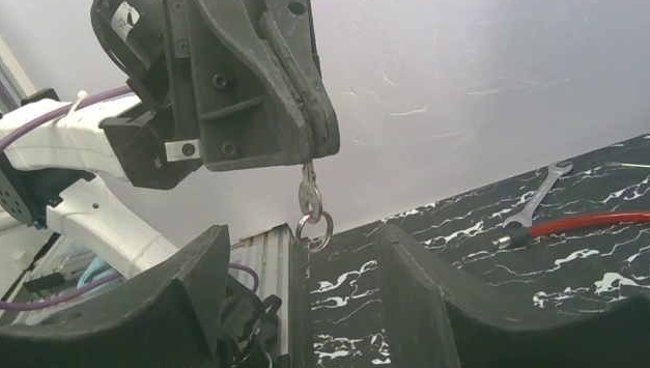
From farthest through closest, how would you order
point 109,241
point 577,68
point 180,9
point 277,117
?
point 577,68
point 109,241
point 180,9
point 277,117

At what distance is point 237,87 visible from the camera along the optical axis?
0.618ft

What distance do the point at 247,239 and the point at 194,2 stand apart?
688 mm

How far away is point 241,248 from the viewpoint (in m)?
0.83

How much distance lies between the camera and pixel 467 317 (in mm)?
69

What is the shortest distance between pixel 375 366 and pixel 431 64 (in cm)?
45.1

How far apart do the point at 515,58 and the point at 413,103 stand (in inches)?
6.75

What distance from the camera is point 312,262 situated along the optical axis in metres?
0.72

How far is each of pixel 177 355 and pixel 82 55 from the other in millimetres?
709

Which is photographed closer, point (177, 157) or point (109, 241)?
point (177, 157)

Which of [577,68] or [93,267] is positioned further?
[93,267]

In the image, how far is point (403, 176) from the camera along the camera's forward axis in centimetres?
79.9

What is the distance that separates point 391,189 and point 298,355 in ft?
1.15

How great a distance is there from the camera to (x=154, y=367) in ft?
0.24

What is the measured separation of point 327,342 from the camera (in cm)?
57.7

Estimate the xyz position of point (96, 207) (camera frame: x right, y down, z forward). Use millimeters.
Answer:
(-252, 26, 487)

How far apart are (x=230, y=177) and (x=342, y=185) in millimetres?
197

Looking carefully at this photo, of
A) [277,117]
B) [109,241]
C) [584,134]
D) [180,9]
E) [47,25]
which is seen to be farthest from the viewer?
[584,134]

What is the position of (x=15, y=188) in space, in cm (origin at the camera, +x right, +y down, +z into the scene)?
(-31.9, 0.4, 44.7)

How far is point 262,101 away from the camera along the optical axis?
0.16m

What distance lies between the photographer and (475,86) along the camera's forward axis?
2.389 ft

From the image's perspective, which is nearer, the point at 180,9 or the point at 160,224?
the point at 180,9

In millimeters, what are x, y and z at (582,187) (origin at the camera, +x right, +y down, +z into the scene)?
(374, 4, 664)
